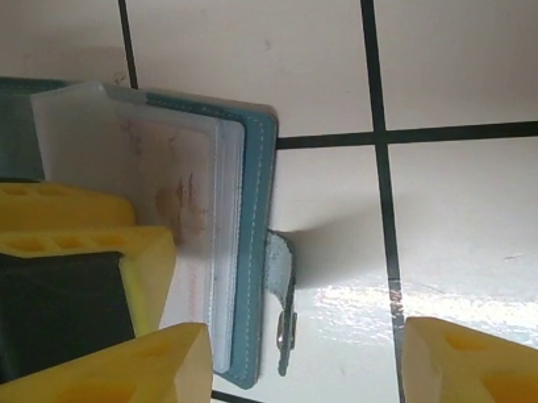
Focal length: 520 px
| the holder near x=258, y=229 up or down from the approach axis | down |
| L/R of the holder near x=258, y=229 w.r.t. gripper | left |
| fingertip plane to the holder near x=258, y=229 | 8.0 centimetres |
